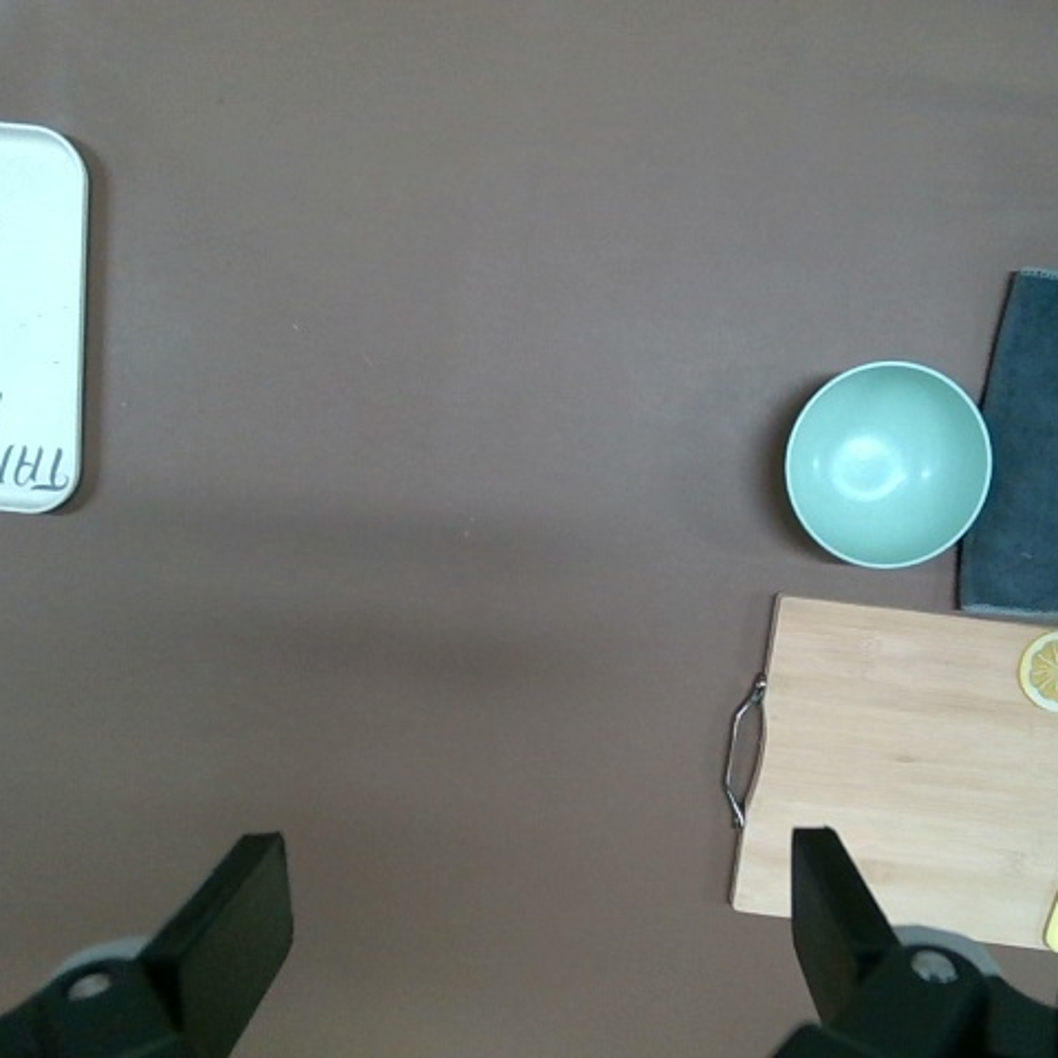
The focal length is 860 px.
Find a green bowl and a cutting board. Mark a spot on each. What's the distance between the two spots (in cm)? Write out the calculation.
Green bowl: pixel (889, 463), depth ≈ 58.9 cm
Cutting board: pixel (904, 743), depth ≈ 61.0 cm
Gap in the image plane ≈ 20.0 cm
Depth gap = 61.0 − 58.9 = 2.1 cm
Distance = √(gap in the image plane² + depth gap²) = √(20.0² + 2.1²) = 20.1 cm
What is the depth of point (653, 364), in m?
0.595
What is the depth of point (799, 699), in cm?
60.8
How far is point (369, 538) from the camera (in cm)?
60.9
